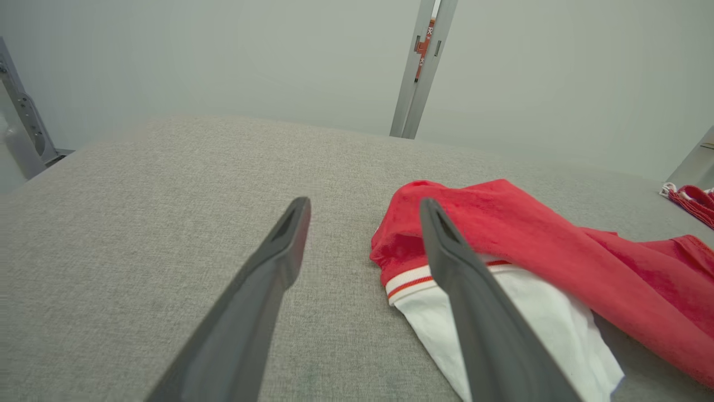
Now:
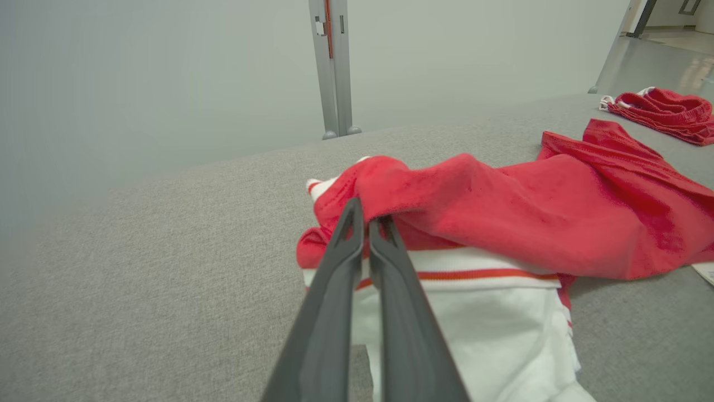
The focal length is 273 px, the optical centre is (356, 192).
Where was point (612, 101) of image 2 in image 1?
[675, 190]
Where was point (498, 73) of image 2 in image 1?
[569, 137]
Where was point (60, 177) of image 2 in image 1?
[164, 100]
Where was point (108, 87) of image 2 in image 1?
[231, 41]
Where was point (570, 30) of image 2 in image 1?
[655, 119]
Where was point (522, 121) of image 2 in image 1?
[579, 178]
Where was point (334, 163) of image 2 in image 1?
[398, 152]
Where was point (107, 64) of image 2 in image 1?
[238, 22]
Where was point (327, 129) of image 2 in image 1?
[391, 135]
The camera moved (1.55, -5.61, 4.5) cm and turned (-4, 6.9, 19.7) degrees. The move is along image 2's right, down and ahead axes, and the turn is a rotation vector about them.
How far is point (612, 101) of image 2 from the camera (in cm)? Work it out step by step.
Same point in image 1: (675, 190)
Lens distortion: too large to triangulate
Estimated depth ≈ 45.3 cm
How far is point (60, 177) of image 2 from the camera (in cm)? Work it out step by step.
Same point in image 1: (164, 100)
Lens distortion: too large to triangulate
Estimated depth ≈ 55.7 cm
